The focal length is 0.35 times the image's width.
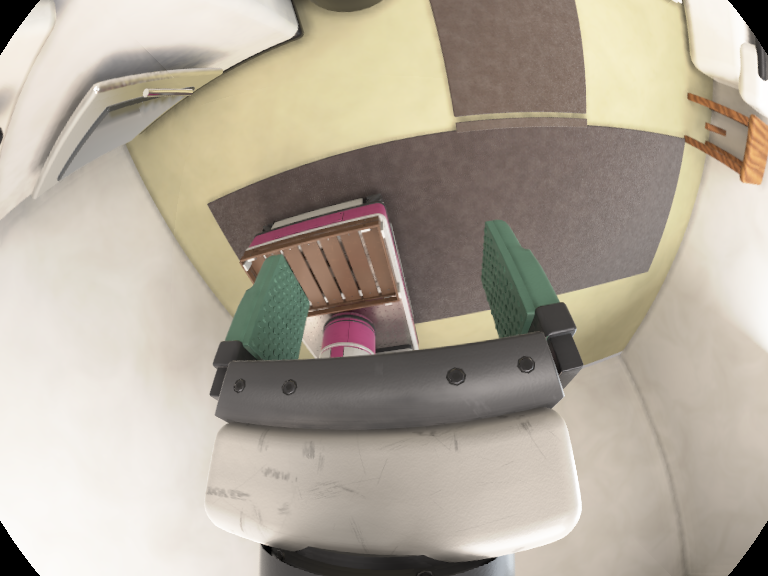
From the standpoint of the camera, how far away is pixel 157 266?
0.963 m

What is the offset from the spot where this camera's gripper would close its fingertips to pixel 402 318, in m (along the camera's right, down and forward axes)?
(0.078, 0.140, 1.014)

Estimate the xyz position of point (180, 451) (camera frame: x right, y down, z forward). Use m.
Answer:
(-0.931, 0.748, 0.828)

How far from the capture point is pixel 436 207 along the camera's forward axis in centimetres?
105.4

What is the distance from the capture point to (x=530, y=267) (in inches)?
3.39

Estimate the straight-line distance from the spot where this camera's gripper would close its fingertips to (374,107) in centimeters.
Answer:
90.7

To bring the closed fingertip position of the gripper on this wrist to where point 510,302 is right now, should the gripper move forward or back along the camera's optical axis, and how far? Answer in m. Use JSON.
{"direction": "back", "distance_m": 0.040}

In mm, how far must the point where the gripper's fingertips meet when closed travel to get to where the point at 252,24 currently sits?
700

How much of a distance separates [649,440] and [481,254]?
8.434 feet

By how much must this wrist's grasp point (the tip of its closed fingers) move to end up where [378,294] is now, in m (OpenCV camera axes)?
(-0.022, 0.035, 0.896)

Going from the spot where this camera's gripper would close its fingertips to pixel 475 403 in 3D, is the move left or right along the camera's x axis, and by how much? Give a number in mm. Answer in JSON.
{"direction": "right", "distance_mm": 19}

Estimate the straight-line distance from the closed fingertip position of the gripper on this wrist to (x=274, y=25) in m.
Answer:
0.777

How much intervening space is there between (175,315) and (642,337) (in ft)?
11.691

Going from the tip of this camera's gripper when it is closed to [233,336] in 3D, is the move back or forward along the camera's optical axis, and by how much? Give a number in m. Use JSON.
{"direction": "back", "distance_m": 0.039}

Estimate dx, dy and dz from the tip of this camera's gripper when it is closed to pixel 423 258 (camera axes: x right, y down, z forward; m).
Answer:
(0.180, -0.125, 1.095)

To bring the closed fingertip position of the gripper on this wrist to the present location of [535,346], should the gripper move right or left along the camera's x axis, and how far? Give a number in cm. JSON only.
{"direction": "right", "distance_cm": 3.7}

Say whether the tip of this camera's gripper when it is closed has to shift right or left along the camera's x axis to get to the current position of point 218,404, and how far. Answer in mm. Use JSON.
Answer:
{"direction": "left", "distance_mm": 50}

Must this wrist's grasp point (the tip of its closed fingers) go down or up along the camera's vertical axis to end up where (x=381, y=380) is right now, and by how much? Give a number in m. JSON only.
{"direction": "down", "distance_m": 0.033}

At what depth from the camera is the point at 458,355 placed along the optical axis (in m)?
0.064

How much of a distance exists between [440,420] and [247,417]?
5.1 cm
